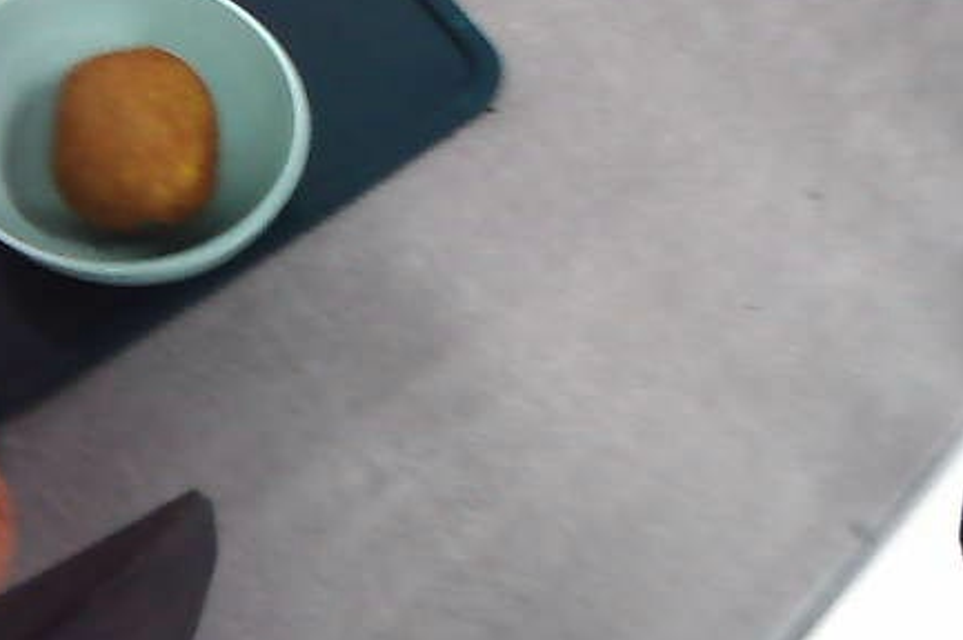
What direction, left or right, puts the gripper in line with the bowl located at column 1, row 65?

left

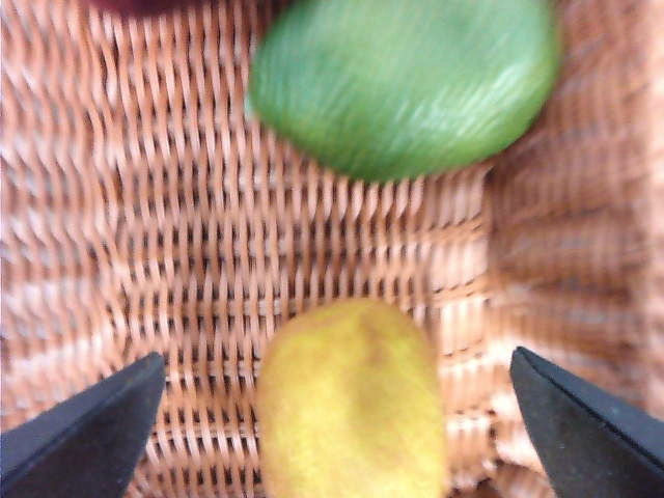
What direction, left or right, puts the gripper in line with the basket located at column 171, row 230?

left

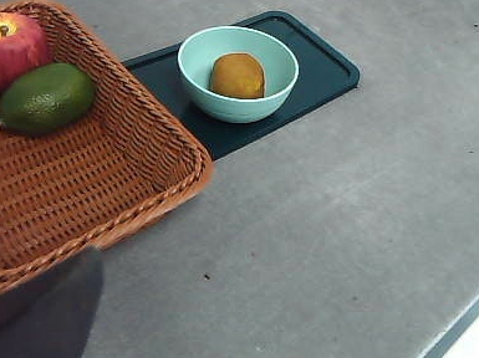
What direction, left or right, puts the gripper in line with the wicker basket located at column 4, row 204?

left

